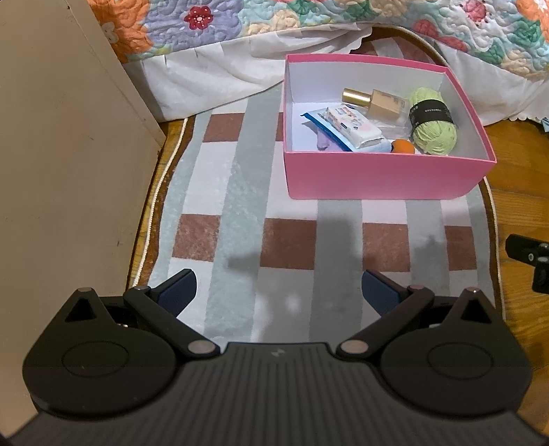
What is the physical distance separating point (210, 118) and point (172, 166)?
0.117 m

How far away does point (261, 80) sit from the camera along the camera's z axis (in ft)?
1.409

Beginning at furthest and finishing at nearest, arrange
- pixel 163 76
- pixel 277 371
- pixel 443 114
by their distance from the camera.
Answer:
pixel 163 76 → pixel 443 114 → pixel 277 371

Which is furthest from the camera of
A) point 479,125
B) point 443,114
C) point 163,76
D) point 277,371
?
point 163,76

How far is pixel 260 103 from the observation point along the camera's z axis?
0.443m

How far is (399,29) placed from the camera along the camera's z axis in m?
0.318

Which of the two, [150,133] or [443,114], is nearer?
[443,114]

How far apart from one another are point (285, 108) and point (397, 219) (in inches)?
8.39

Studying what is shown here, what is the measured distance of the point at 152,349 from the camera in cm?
5.8

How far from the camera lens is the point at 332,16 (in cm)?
33.4

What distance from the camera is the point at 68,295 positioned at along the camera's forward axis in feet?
0.737

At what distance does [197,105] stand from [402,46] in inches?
15.92

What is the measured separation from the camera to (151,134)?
39.0 centimetres

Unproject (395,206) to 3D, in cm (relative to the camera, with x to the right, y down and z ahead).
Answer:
(17.4, -2.2, 34.4)

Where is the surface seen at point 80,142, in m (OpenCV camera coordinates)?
(-0.233, -0.093, 0.237)

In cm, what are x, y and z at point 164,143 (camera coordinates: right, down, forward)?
(-20.5, -14.6, 43.6)

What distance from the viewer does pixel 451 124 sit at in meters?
0.312

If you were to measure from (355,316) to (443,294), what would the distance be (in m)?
0.130

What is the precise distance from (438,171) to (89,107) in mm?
440

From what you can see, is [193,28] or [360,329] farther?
[193,28]

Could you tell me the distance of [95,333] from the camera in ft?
0.194

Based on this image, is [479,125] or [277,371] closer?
[277,371]

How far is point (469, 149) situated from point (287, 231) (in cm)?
30.1
